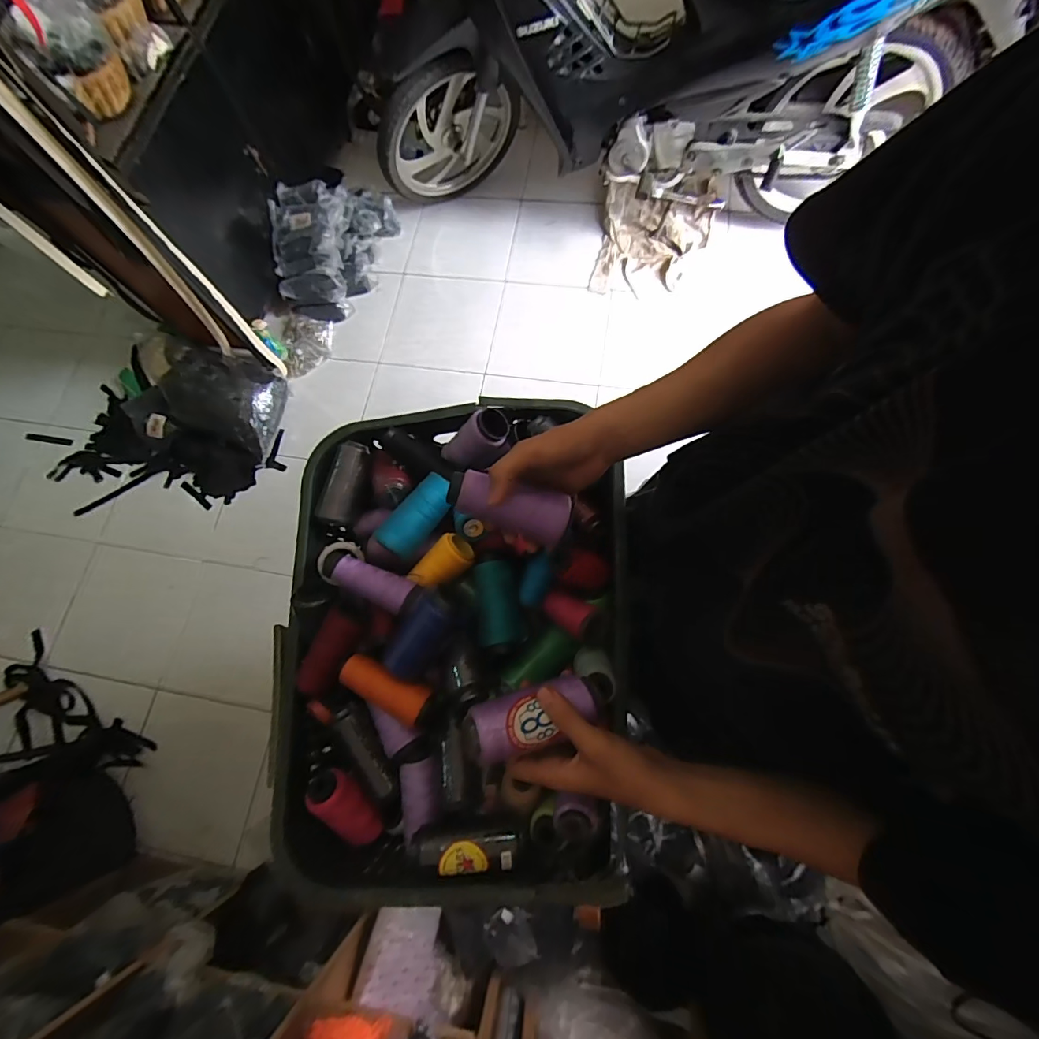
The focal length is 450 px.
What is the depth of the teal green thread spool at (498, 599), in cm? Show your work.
Edges: (492, 559), (501, 651)
True span ≈ 11.1 cm
Span in pixels = √((501 - 492)² + (651 - 559)²) = 92 px
Distance = focal length · true span / span in pixels = 450 · 11.1 / 92 = 54.3 cm
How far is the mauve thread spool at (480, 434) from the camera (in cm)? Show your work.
Edges: (504, 413), (456, 468)
True span ≈ 9.9 cm
Span in pixels = √((504 - 456)² + (468 - 413)²) = 73 px
Distance = focal length · true span / span in pixels = 450 · 9.9 / 73 = 61.0 cm
